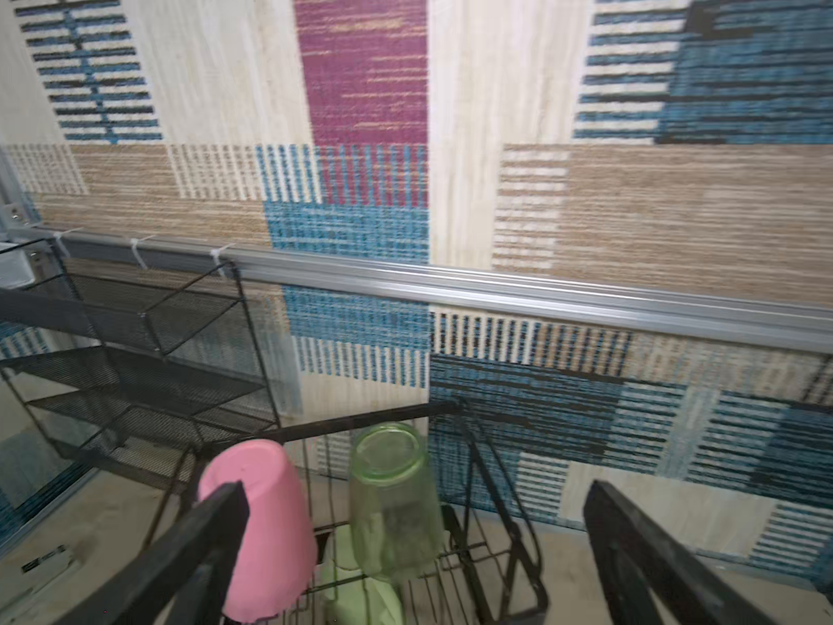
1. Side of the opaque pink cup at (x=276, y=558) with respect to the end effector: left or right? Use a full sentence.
Aligning the TCP with the opaque pink cup at (x=276, y=558) requires a shift to the left.
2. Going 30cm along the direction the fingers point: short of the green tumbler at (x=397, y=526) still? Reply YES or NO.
NO
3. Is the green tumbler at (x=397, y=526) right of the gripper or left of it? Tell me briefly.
The green tumbler at (x=397, y=526) lies to the gripper's left.
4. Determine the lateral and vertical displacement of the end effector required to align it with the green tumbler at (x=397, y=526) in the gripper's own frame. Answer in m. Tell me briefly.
It's 0.015m left and 0.186m down in the gripper's frame.
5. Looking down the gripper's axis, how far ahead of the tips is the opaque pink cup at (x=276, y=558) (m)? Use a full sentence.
Looking down the gripper's axis, the fingertips are behind the opaque pink cup at (x=276, y=558) by 0.088m.
